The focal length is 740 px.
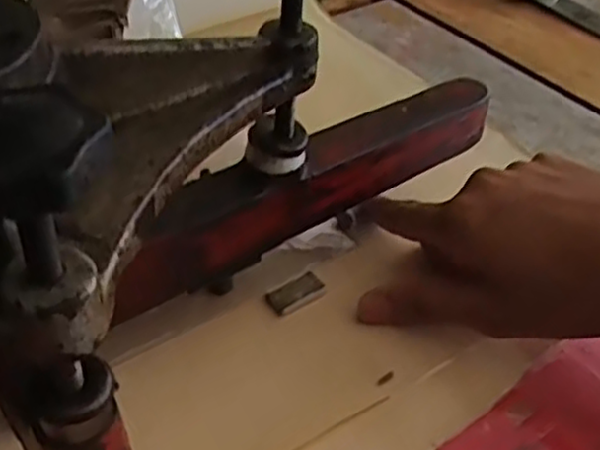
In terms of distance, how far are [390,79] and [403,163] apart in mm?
168

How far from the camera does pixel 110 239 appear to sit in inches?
7.69

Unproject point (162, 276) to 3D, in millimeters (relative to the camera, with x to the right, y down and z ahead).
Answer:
(-51, 19, 271)

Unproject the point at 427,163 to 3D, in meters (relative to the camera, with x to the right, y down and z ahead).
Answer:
(0.062, -0.030, 0.362)

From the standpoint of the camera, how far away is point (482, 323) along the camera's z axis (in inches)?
12.33

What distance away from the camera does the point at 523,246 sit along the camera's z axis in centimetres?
29.3

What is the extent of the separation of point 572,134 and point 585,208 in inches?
7.25

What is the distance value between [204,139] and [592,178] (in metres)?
0.169

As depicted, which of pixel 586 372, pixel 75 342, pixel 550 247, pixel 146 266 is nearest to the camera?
pixel 75 342

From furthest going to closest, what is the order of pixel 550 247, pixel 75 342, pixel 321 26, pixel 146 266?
pixel 321 26, pixel 550 247, pixel 146 266, pixel 75 342

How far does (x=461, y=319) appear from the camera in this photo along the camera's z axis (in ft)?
1.037

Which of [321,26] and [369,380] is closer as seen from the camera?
[369,380]

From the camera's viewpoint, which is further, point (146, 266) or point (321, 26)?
point (321, 26)

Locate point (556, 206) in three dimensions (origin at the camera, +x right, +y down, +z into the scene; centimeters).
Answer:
(10.3, -0.7, 30.0)

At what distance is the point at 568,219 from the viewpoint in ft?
0.960

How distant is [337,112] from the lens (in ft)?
1.600

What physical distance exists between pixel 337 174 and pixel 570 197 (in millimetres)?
95

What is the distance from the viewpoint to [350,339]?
0.324m

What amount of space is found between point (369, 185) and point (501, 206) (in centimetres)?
6.1

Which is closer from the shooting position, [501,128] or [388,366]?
[388,366]

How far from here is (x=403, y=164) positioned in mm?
347

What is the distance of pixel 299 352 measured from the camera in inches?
12.47

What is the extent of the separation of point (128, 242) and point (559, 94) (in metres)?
0.382
